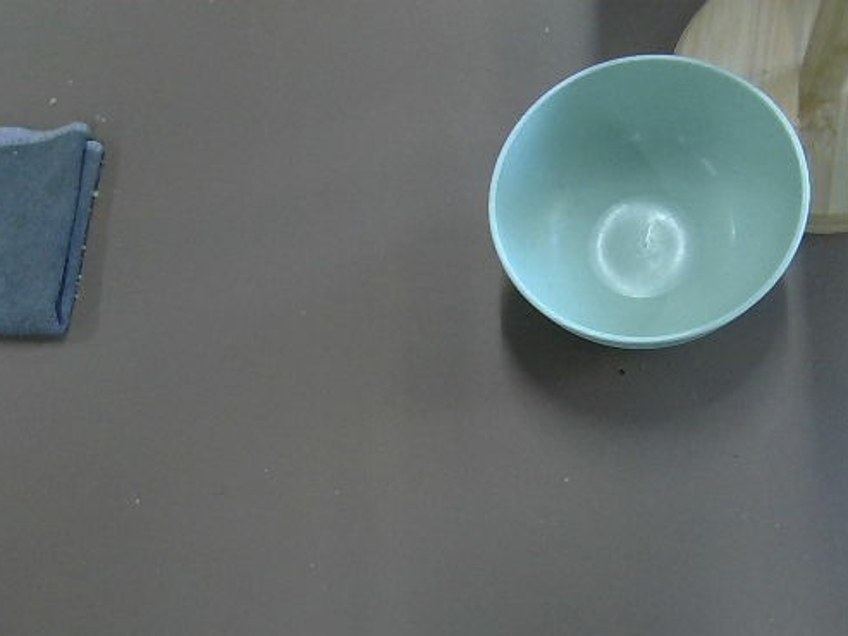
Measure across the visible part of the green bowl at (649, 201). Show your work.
True size ≈ 13.3 cm
Edges: (512, 132), (785, 269)
Size in the image = √((785 − 512)² + (269 − 132)²) = 305 px
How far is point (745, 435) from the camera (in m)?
0.365
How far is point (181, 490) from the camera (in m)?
0.409
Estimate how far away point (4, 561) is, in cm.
41.8
